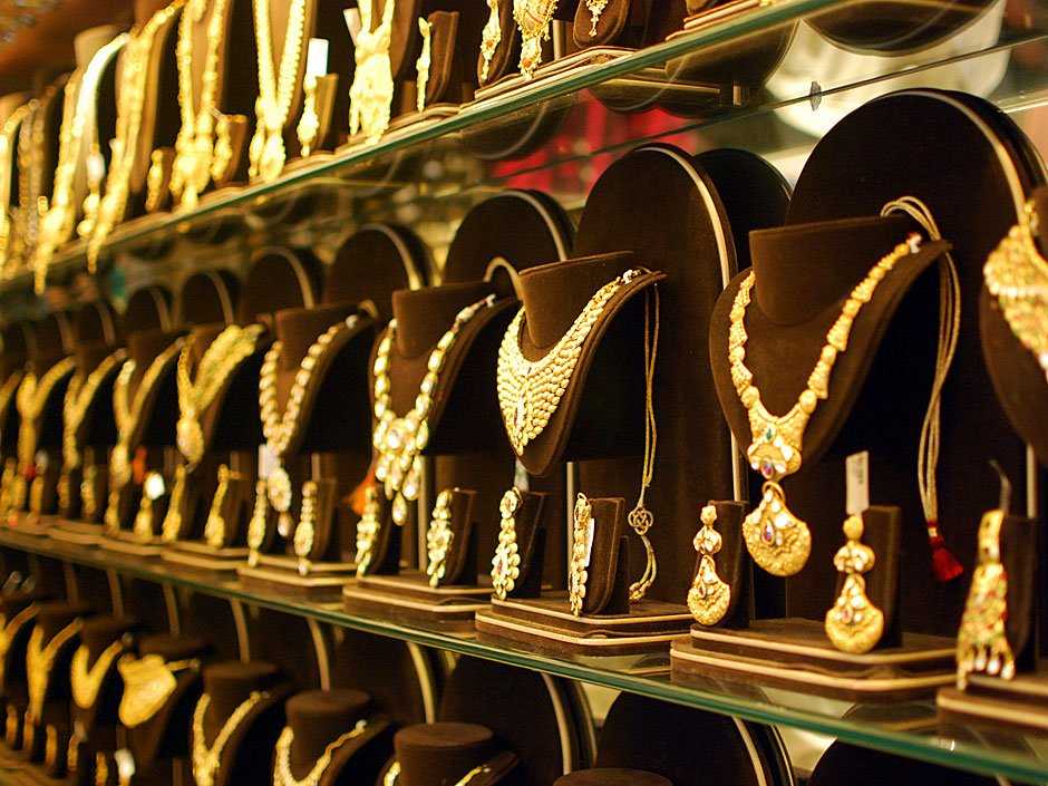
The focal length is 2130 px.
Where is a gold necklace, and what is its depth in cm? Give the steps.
Position in the image: (788, 429)
Endpoints: (755, 560), (912, 235)
Size in pixels = sqrt((912 - 755)^2 + (560 - 235)^2) = 361 px
True size: about 18.6 cm
Depth = focal length * true size / size in pixels = 2130 * 18.6 / 361 = 109.7 cm
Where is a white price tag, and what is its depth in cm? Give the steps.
Position in the image: (857, 483)
Endpoints: (855, 515), (859, 453)
Size in pixels = sqrt((859 - 855)^2 + (515 - 453)^2) = 62 px
True size: about 3.4 cm
Depth = focal length * true size / size in pixels = 2130 * 3.4 / 62 = 116.8 cm
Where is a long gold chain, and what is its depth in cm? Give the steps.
Position in the image: (414, 423)
Endpoints: (394, 521), (469, 304)
Size in pixels = sqrt((469 - 394)^2 + (521 - 304)^2) = 230 px
True size: about 15.5 cm
Depth = focal length * true size / size in pixels = 2130 * 15.5 / 230 = 143.5 cm
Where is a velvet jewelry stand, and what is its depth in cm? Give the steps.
Position in the image: (615, 381)
Endpoints: (593, 653), (678, 154)
Size in pixels = sqrt((678 - 593)^2 + (653 - 154)^2) = 506 px
True size: about 30.7 cm
Depth = focal length * true size / size in pixels = 2130 * 30.7 / 506 = 129.2 cm
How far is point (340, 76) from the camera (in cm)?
160.5
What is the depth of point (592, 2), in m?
1.24
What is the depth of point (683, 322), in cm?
129.0
